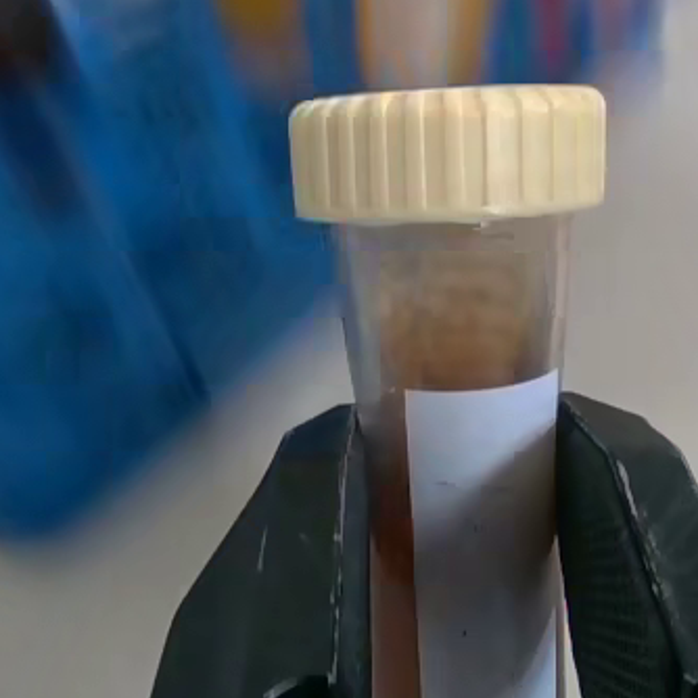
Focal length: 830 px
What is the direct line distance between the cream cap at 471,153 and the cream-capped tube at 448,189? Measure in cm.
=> 0.4 centimeters
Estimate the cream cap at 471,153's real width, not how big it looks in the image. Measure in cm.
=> 1.2 centimeters
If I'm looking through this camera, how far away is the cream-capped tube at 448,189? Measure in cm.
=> 7.5 centimeters
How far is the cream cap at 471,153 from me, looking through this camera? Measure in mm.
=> 75 millimeters
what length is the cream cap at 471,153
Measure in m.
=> 0.031 meters
